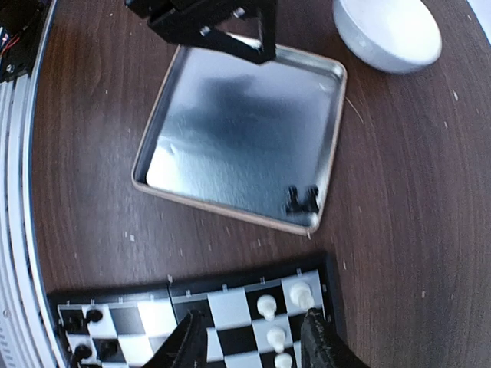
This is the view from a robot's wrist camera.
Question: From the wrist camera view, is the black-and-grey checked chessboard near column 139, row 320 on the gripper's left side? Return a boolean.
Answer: True

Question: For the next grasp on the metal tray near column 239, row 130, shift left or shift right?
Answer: left

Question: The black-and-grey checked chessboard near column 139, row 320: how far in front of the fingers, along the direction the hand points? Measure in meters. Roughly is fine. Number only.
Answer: 0.07

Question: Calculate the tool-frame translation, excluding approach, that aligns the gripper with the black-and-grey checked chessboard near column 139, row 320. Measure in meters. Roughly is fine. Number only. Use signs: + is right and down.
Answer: [-0.10, 0.10]

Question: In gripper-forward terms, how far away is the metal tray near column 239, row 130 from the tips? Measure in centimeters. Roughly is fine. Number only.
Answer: 17

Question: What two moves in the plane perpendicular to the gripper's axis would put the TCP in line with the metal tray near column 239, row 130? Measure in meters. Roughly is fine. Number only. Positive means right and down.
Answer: [-0.01, -0.04]

